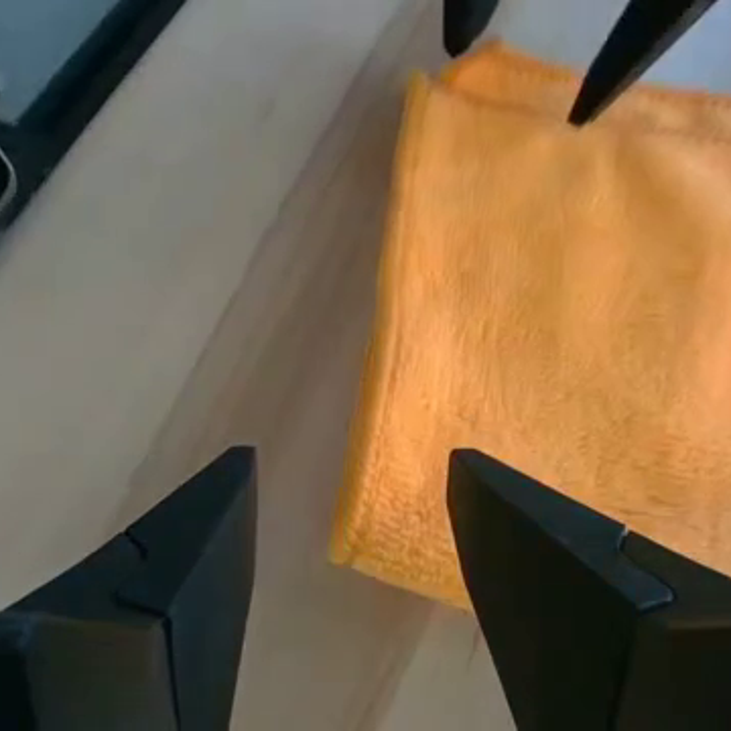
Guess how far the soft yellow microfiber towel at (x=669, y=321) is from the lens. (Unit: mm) 163 mm
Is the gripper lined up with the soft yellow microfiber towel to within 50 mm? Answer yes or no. no
